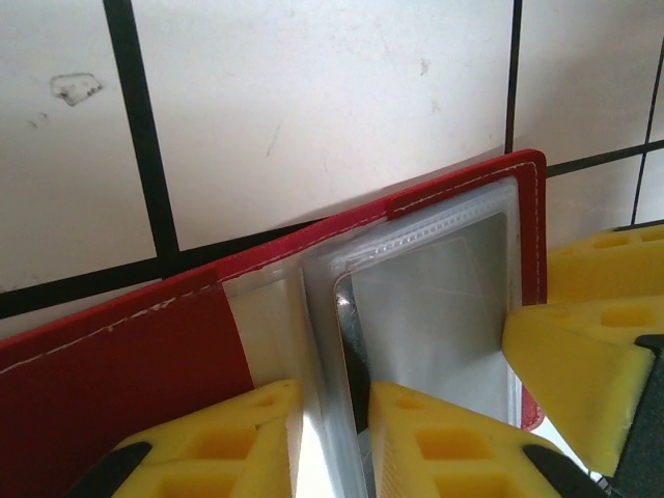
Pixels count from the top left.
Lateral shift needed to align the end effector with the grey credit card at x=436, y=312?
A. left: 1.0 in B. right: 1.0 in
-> B
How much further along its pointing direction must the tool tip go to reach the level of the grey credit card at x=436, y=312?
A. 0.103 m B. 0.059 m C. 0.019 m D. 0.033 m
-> C
